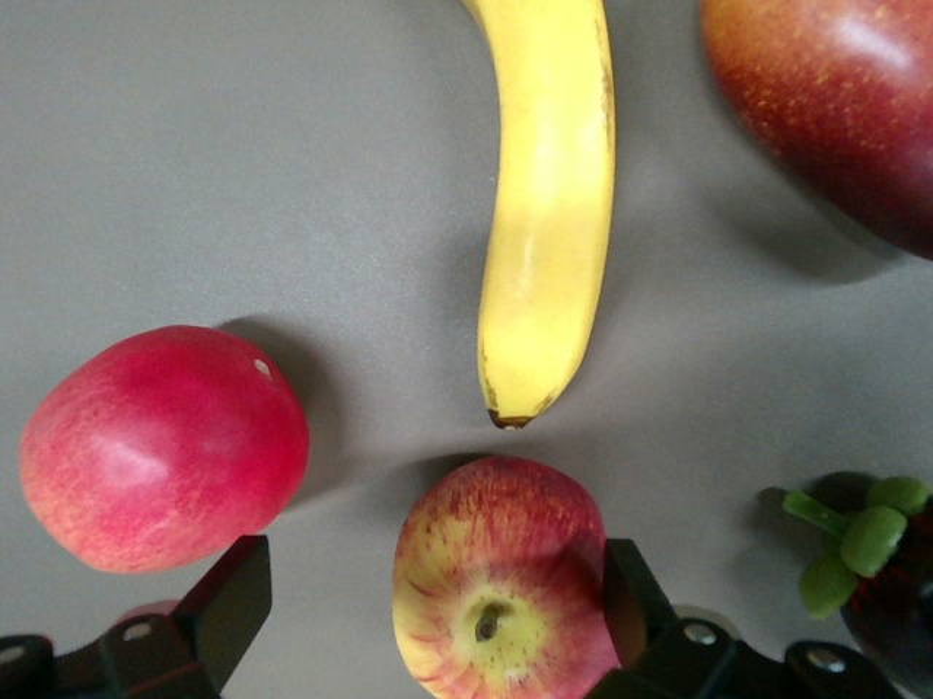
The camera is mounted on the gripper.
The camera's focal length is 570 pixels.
If a caption for this image read 'the apple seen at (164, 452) is on the right, the banana is on the left', would the caption contain an error?
Yes.
When swapping the apple and the banana, which object travels toward the right of the frame: the banana or the apple?
The apple.
